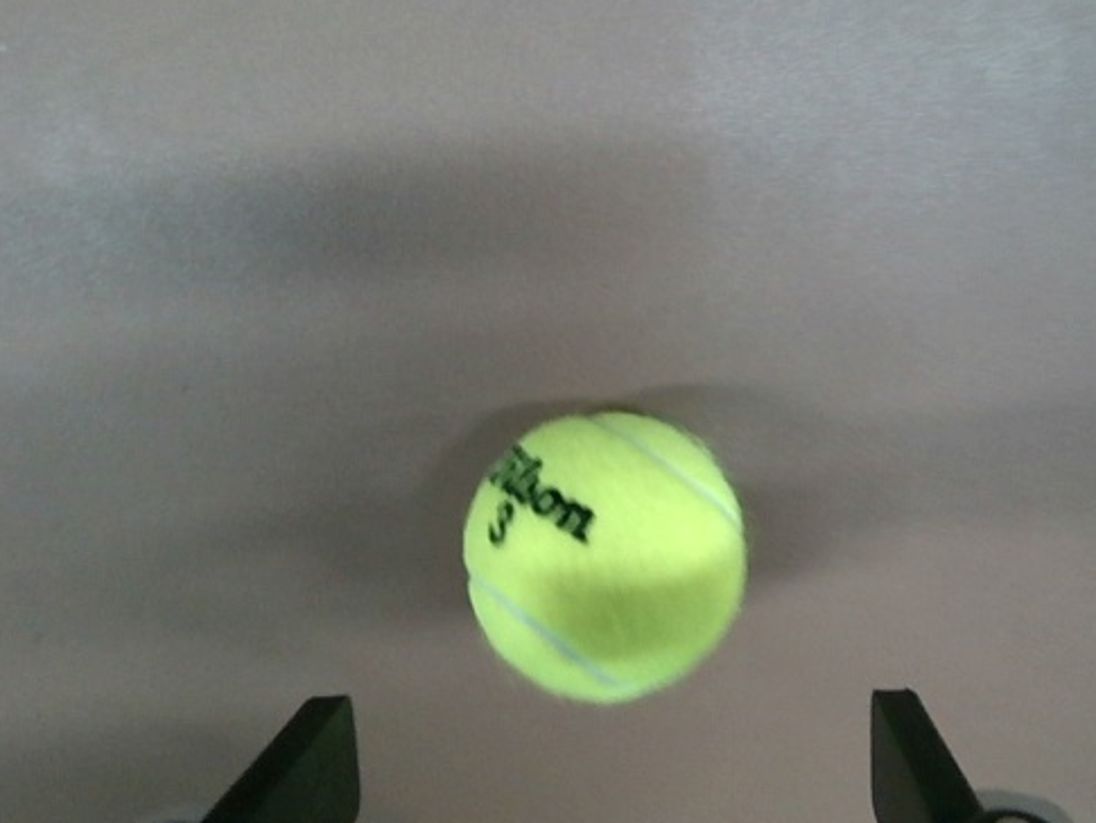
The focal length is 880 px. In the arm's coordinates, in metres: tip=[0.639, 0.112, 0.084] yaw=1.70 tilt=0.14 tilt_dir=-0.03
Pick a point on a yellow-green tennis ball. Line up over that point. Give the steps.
Yellow-green tennis ball: at (604, 527)
Spot straight below the gripper: (624, 631)
Offset right in the picture ≈ -0.004 m
Offset up in the picture ≈ 0.022 m
Picture right, in the arm's axes = (cos(yaw), sin(yaw)) = (cos(1.70), sin(1.70)) = (-0.129, 0.992)
Picture up, in the arm's axes = (-sin(yaw), cos(yaw)) = (-0.992, -0.129)
Move = offset right * picture right + offset up * picture up = -0.004 * (-0.129, 0.992) + 0.022 * (-0.992, -0.129) = (-0.021, -0.007) m
Target = tip + move = (0.639, 0.112) + (-0.021, -0.007) = (0.618, 0.105) m
Length of the move = sqrt((-0.021)^2 + (-0.007)^2) = 0.022 m
Lined up already (within 0.02 m)? 0.022 >= 0.02, so no
